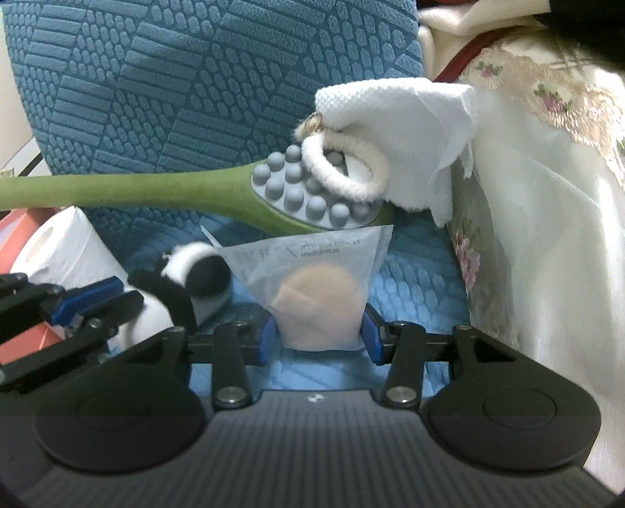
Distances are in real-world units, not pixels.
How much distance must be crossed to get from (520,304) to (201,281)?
0.19 m

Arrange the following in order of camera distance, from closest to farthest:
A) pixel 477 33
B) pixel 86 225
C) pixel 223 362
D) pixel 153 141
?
1. pixel 223 362
2. pixel 477 33
3. pixel 86 225
4. pixel 153 141

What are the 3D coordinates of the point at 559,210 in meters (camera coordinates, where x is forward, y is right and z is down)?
(0.084, 0.095, -0.013)

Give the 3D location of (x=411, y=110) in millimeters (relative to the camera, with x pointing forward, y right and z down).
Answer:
(147, 53, -76)

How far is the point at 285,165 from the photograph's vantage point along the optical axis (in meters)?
0.20

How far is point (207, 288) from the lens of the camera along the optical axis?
185mm

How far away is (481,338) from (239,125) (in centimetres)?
21.8

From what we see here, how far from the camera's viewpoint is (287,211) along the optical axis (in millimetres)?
194

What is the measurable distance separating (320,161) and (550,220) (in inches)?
5.46

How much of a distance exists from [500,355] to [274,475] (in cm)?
6.9

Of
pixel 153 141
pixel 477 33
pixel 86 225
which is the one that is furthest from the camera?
pixel 153 141

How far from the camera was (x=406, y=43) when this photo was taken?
0.514 ft

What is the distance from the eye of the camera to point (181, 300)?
0.17m

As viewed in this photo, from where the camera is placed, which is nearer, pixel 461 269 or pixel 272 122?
pixel 461 269

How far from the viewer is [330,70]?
0.18 meters

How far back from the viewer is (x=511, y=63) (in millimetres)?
109

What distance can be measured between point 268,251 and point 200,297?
0.09 meters

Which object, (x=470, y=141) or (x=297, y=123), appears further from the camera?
(x=297, y=123)

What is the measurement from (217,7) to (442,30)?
0.15 meters

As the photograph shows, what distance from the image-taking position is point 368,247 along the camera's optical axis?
123mm

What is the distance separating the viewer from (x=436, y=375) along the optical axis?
14.2 cm

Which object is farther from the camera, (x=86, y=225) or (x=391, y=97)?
(x=86, y=225)

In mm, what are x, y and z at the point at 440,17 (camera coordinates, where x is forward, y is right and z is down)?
(140, 83, -154)
